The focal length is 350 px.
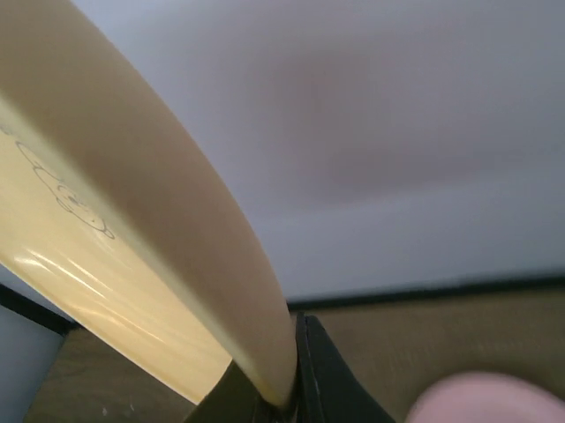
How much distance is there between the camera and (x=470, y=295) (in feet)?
1.680

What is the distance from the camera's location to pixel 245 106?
1.180 feet

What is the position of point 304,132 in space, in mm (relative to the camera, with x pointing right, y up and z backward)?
(25, 86, -376)

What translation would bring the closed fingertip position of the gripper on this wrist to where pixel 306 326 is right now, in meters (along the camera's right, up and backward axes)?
(0.005, 0.006, 0.011)

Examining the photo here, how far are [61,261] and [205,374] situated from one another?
91mm

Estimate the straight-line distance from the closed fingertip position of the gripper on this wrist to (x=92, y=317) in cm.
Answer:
12.8

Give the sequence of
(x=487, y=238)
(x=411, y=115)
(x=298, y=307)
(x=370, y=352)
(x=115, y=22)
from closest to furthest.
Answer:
1. (x=115, y=22)
2. (x=411, y=115)
3. (x=487, y=238)
4. (x=370, y=352)
5. (x=298, y=307)

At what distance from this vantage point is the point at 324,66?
31.8 centimetres

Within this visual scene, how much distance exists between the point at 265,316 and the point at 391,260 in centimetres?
48.3

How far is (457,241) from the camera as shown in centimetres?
46.8

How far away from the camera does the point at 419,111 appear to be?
0.339m

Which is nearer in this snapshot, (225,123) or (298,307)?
(225,123)

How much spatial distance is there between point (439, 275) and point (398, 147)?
25.5 centimetres

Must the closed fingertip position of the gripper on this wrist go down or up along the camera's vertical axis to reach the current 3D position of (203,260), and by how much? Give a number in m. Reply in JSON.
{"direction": "up", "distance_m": 0.026}

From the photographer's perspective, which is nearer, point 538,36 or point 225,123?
point 538,36

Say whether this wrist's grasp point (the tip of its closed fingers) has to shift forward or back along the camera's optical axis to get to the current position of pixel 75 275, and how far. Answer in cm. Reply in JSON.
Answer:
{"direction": "forward", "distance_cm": 7.5}

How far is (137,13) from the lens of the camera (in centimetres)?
29.6

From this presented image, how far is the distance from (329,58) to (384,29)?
0.168ft

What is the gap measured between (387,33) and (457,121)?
0.118 m

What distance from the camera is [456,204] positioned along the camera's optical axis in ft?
1.381

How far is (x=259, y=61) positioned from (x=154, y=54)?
0.100 meters

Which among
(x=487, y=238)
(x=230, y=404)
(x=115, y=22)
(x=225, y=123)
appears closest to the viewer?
(x=230, y=404)

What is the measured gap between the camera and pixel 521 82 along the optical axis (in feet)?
1.004

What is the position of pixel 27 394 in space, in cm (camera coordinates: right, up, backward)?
(-55.9, -40.5, -75.4)

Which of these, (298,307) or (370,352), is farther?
(298,307)

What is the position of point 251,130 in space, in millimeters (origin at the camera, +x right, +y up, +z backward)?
(-33, 89, -382)

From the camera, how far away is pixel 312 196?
444 mm
